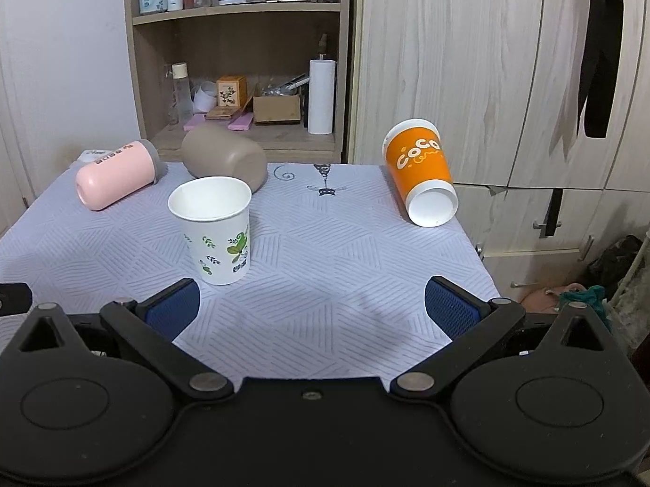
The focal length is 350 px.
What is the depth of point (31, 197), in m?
1.203
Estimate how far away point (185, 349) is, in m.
0.243
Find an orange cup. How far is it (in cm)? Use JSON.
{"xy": [421, 172], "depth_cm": 38.3}
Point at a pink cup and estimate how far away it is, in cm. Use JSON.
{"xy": [120, 179], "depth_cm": 39.7}
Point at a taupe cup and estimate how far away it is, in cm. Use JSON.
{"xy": [226, 156], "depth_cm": 39.5}
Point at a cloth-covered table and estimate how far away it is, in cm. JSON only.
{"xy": [339, 243], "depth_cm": 36.4}
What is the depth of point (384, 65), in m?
0.624
